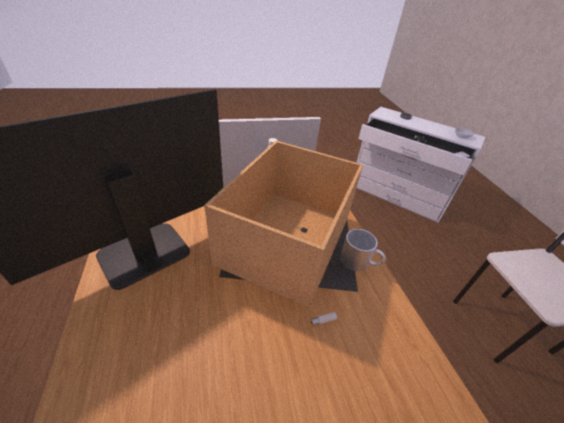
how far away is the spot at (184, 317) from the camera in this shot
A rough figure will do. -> 0.70 meters
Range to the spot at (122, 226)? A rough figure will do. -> 0.74 meters
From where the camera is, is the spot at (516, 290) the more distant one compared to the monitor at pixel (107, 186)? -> yes
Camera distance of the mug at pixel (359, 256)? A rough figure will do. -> 0.81 meters
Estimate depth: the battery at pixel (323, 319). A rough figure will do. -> 0.70 meters
